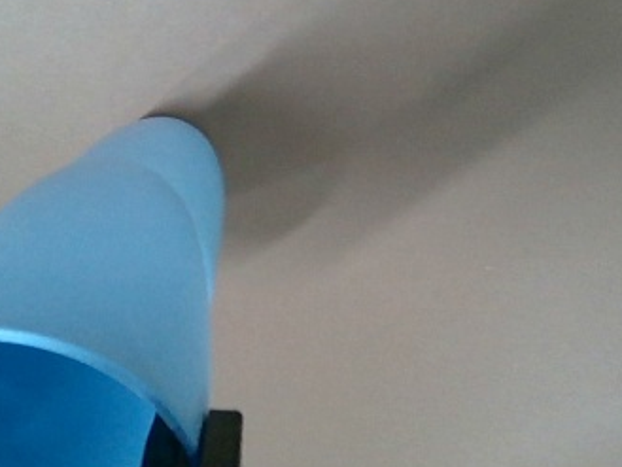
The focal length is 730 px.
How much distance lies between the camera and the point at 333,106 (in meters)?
0.348

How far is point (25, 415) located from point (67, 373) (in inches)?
0.74

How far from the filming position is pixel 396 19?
328 millimetres

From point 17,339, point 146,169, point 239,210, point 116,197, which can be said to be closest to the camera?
point 17,339

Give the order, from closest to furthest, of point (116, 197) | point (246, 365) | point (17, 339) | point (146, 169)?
1. point (17, 339)
2. point (116, 197)
3. point (146, 169)
4. point (246, 365)

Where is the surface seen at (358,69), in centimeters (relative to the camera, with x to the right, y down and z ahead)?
(2.1, -7.7, 33.9)

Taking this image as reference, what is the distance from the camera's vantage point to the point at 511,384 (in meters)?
0.421

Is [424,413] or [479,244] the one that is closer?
[479,244]

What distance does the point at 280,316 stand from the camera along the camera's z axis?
0.405 metres

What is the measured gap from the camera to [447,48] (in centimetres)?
33.4

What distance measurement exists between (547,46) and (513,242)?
10.0 centimetres

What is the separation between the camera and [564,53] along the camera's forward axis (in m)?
0.333

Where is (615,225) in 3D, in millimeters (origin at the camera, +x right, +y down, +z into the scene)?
(149, -4, 373)

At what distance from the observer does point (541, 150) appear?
13.98 inches

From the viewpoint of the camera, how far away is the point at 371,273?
390mm

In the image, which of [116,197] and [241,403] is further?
[241,403]

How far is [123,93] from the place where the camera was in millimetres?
348

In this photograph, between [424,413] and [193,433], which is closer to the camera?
[193,433]

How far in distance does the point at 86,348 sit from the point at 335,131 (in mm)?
244

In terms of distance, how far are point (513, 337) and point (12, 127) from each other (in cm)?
28.5

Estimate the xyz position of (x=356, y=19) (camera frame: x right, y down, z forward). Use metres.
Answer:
(0.020, -0.097, 0.329)

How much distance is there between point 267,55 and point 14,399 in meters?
0.200
